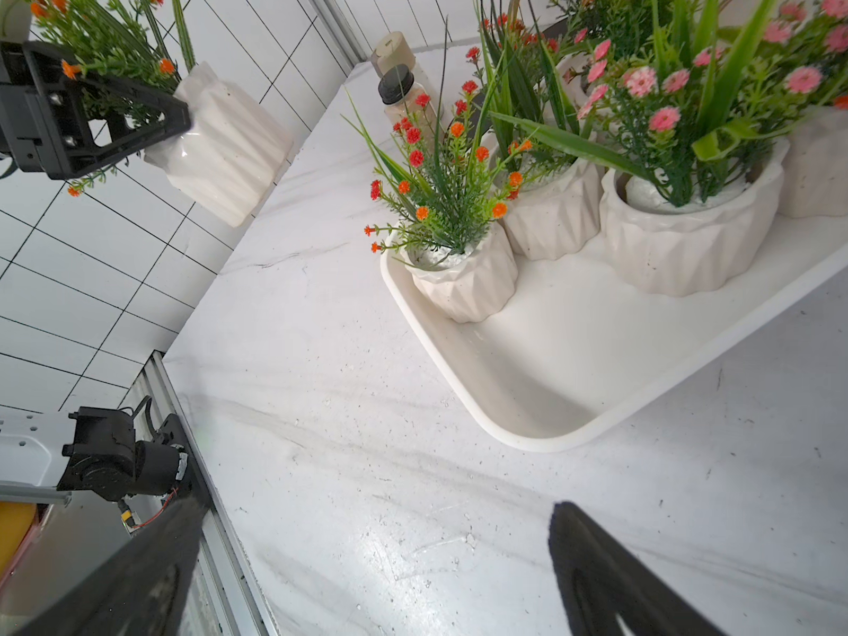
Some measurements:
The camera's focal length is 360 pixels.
required lateral move for the potted gypsophila located at 445,237: right
end effector approach offset of the potted gypsophila located at 445,237: 8.6 inches
in-hand camera vertical offset from the tool axis to the potted gypsophila located at 445,237: up 0.6 inches
